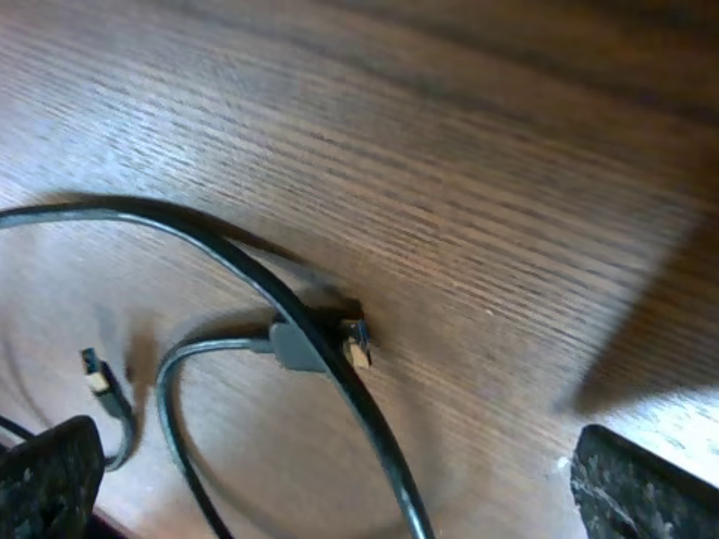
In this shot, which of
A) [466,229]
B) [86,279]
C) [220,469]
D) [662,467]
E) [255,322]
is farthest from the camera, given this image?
[220,469]

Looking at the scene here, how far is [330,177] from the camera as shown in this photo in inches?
4.16

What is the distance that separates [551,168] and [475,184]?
0.014 meters

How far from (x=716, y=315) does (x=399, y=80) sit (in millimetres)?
69

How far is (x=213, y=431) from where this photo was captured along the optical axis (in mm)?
186

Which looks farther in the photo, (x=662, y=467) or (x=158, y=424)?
(x=158, y=424)

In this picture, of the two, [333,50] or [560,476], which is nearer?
[333,50]

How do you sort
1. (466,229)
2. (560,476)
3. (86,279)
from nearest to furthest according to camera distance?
(466,229), (560,476), (86,279)

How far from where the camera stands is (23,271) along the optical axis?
19.4 cm

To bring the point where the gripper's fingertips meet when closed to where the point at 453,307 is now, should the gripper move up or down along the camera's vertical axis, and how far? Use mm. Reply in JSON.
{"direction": "up", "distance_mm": 26}

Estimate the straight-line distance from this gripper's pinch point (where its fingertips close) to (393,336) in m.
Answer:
0.033

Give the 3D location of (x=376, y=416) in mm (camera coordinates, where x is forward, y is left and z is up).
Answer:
(120, -4, -36)

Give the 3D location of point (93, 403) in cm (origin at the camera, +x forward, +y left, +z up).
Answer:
(22.7, 12.7, -6.4)

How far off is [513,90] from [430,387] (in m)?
0.073

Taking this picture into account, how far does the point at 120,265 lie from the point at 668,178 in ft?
0.502

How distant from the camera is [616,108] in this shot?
0.076 meters

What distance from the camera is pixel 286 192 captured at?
0.113m

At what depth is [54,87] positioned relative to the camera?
0.433ft

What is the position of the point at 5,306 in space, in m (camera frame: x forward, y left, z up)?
(0.220, 0.166, -0.017)

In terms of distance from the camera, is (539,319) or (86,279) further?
(86,279)

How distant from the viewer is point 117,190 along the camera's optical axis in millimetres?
141

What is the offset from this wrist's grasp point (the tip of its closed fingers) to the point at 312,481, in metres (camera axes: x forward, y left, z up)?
(0.075, 0.013, -0.040)

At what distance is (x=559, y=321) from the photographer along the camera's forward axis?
98 millimetres

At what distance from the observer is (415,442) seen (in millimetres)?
135

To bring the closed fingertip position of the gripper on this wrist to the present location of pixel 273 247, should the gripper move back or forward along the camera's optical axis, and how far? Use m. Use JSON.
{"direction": "forward", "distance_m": 0.029}

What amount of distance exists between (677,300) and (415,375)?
0.059 meters

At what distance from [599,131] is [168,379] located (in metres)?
0.161
